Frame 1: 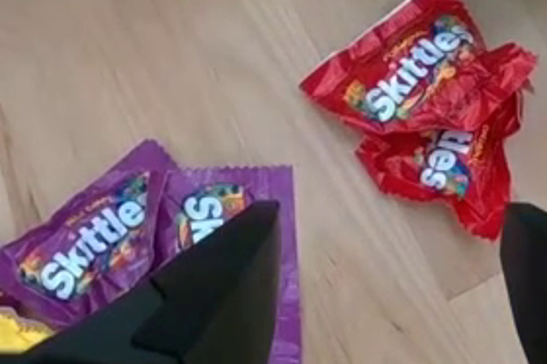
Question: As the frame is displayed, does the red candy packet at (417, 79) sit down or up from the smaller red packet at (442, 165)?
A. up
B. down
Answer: A

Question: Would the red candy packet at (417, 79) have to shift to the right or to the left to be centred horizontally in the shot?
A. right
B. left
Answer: B

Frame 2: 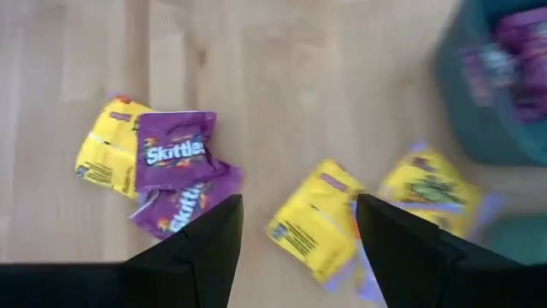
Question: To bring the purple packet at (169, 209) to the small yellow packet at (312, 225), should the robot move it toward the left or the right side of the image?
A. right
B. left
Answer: A

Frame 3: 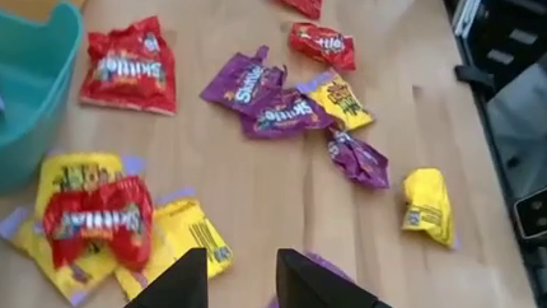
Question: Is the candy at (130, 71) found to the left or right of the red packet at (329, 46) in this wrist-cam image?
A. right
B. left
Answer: B

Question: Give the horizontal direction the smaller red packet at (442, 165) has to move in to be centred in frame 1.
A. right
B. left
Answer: B

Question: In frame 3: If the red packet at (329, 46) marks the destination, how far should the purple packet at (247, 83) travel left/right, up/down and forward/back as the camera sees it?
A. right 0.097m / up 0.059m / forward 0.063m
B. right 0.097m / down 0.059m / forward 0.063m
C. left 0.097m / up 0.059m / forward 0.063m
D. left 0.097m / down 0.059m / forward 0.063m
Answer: A

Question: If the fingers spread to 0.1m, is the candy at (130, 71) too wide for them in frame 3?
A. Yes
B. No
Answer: B

